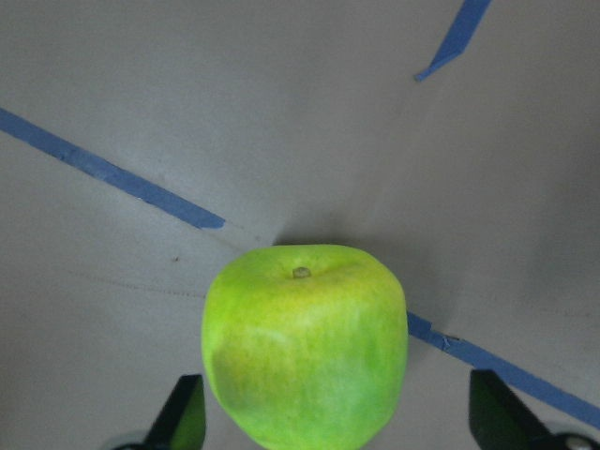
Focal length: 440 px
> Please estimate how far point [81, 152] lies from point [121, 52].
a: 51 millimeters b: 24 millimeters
a: 51 millimeters
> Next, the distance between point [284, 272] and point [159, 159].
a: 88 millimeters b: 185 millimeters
a: 88 millimeters
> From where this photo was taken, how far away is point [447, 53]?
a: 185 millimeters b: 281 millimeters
a: 185 millimeters
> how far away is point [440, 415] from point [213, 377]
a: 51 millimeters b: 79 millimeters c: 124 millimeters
c: 124 millimeters
